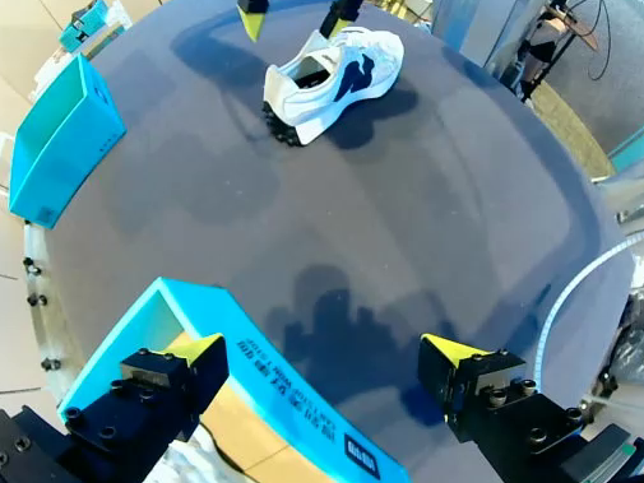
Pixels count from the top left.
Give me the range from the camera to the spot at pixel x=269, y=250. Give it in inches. 13.6 inches.
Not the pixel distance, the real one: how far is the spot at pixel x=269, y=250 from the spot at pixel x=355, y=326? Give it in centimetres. 14.6 centimetres.
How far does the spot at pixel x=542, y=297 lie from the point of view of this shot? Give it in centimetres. 30.7 centimetres.
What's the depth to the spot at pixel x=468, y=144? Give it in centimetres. 36.9 centimetres.
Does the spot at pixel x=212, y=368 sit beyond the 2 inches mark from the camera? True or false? True.
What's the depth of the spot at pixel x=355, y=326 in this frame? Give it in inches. 12.6 inches.
